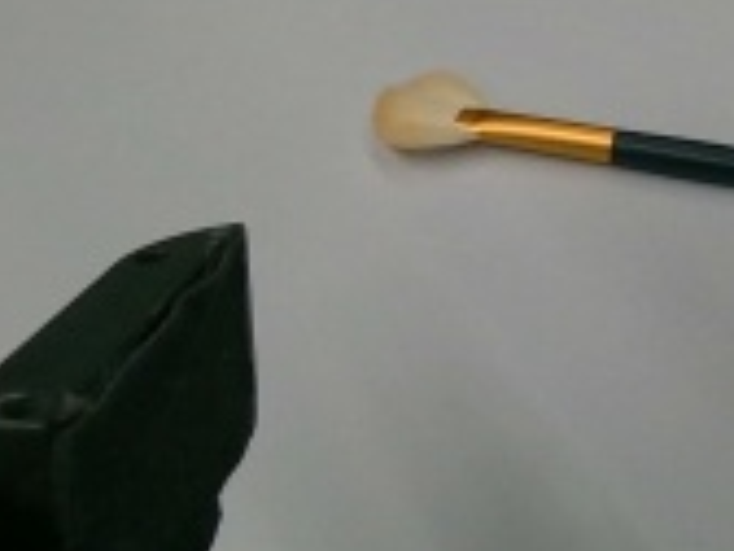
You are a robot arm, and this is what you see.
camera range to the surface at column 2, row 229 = 0.224 metres
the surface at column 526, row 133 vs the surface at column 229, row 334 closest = the surface at column 229, row 334
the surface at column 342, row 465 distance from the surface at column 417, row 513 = 0.017 metres
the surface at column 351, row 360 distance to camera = 0.182 metres
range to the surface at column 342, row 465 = 0.171 metres
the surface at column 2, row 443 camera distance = 0.069 metres
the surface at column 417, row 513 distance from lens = 0.162 metres
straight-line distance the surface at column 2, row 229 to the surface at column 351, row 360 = 0.091 metres
